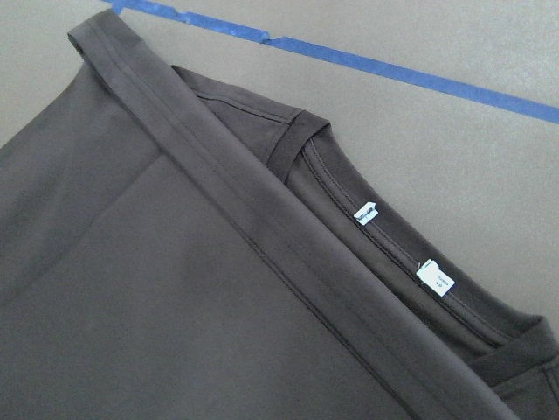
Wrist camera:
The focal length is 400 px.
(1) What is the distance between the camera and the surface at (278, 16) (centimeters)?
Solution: 28.8
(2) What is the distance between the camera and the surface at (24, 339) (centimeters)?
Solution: 26.5
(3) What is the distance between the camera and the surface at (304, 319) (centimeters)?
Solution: 24.4
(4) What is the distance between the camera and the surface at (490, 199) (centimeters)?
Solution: 24.1
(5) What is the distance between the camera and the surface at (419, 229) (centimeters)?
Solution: 24.4
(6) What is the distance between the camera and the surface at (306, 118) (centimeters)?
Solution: 26.6
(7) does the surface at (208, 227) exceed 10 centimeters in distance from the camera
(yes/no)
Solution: yes
